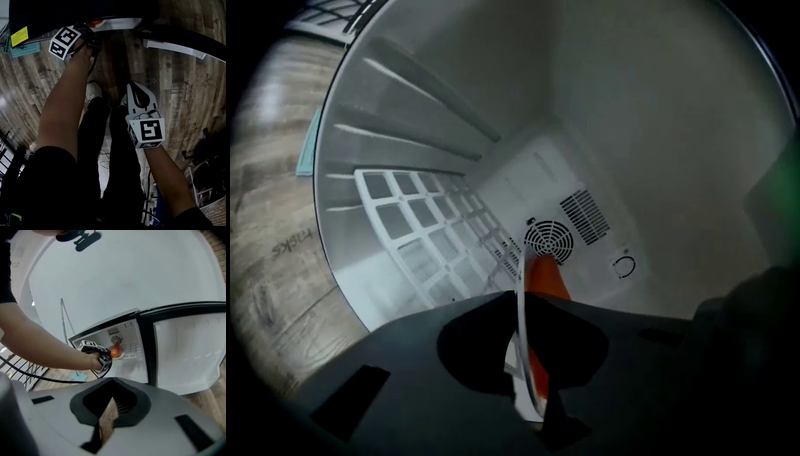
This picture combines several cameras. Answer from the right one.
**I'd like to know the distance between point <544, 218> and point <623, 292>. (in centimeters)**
About 22.6 cm, straight-line.

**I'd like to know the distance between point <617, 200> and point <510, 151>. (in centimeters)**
About 19.2 cm, straight-line.

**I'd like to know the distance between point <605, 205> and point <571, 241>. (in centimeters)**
About 8.2 cm, straight-line.

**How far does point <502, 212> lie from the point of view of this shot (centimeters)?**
It's about 22.9 cm away.

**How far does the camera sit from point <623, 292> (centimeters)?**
Maybe 21.3 cm.

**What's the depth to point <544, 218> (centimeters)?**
Maybe 21.8 cm.

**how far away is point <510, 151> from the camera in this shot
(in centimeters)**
About 19.8 cm from the camera.

